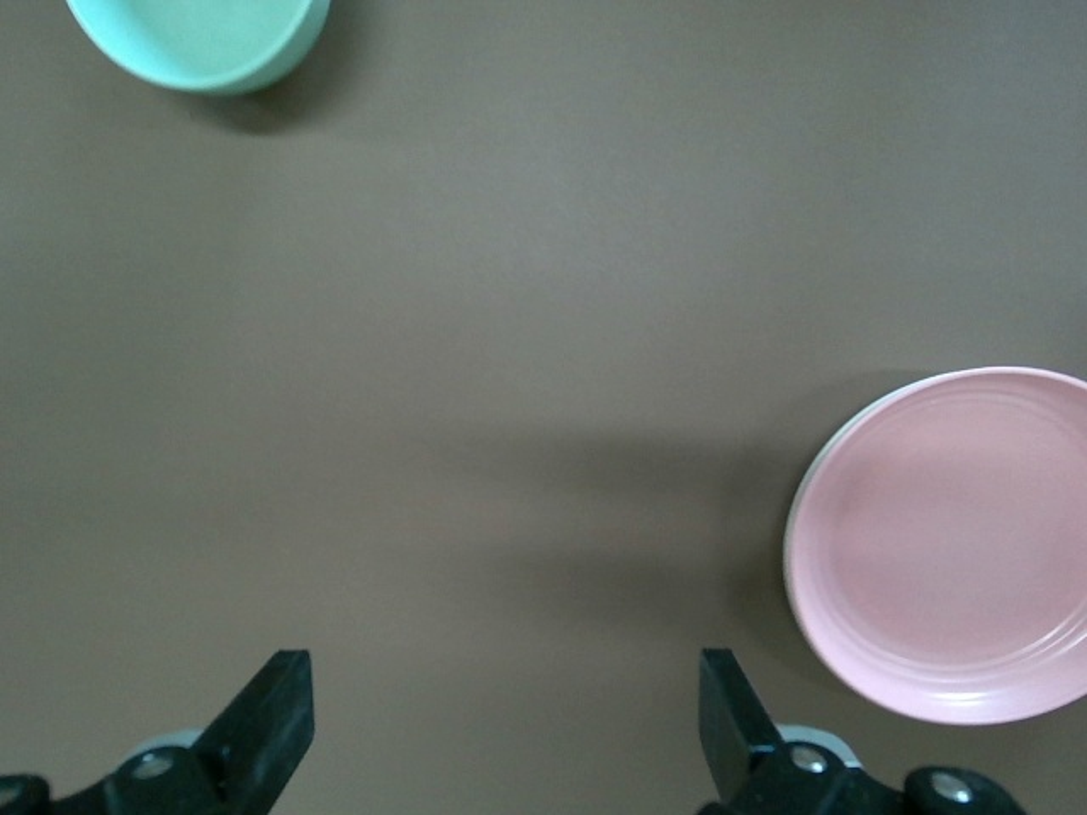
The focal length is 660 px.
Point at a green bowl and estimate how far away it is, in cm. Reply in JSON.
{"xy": [206, 36], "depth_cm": 35.6}
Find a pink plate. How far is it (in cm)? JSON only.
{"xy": [948, 544], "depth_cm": 36.4}
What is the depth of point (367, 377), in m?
0.39
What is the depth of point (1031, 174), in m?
0.34
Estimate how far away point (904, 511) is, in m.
0.36
